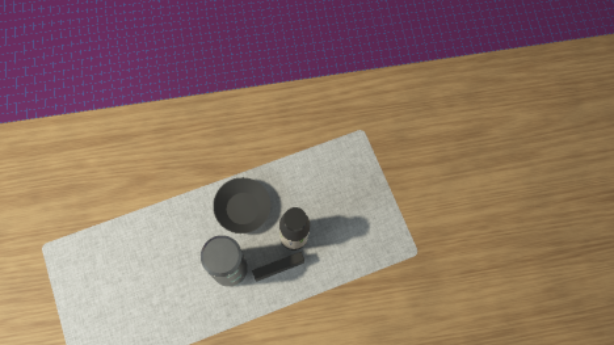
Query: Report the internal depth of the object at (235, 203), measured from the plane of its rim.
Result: 2.2 cm.
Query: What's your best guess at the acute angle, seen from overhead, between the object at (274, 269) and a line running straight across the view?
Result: 22°.
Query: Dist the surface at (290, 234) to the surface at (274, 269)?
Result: 8.2 cm.
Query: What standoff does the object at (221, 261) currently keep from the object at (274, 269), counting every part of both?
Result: 0.8 cm.
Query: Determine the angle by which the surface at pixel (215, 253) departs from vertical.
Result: 90°.
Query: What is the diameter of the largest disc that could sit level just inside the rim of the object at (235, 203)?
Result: 8.4 cm.
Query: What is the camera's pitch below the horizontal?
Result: 74°.
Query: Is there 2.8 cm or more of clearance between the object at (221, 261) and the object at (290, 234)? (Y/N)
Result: Y.
